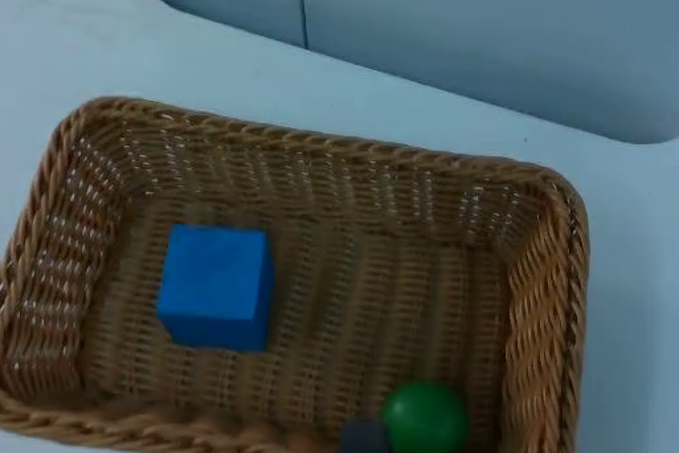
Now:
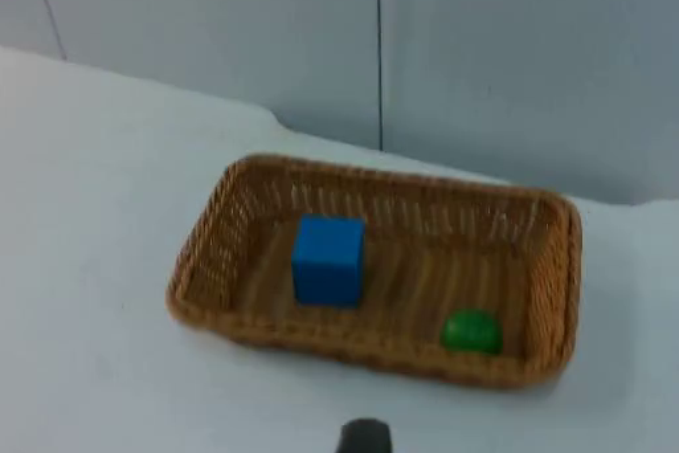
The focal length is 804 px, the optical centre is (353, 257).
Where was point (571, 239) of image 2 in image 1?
[572, 260]
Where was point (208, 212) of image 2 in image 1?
[30, 214]
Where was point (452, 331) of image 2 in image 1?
[397, 417]
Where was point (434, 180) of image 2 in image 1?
[373, 149]
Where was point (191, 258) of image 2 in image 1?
[5, 302]
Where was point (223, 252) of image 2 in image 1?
[63, 265]
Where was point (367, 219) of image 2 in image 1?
[278, 193]
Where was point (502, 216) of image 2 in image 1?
[472, 199]
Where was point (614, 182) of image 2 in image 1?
[632, 103]
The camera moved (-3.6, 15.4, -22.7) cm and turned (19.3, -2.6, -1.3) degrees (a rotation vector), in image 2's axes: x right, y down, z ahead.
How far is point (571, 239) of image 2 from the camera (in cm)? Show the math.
Same point in image 1: (572, 260)
Lens distortion: small
Corrected for the turn = (572, 260) rotated by (-19.3, 2.6, 1.3) degrees = (624, 550)
Shift in y = 550 - 239 = 311 px
Pixels from centre = 550 - 257 = 293 px
Depth = (focal length × move down - pixels from centre × move ahead) / shift = (804 × 15.4 - 293 × (-22.7)) / 311 = (12381.6 - (-6651.1)) / 311 = 19032.7 / 311 = 61.2 cm
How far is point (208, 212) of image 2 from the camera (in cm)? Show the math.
Same point in image 1: (30, 214)
Lens distortion: small
Corrected for the turn = (30, 214) rotated by (-19.3, 2.6, 1.3) degrees = (58, 482)
Shift in y = 482 - 212 = 270 px
Pixels from centre = 482 - 257 = 225 px
Depth = (focal length × move down - pixels from centre × move ahead) / shift = (804 × 15.4 - 225 × (-22.7)) / 270 = (12381.6 - (-5107.5)) / 270 = 17489.1 / 270 = 64.8 cm
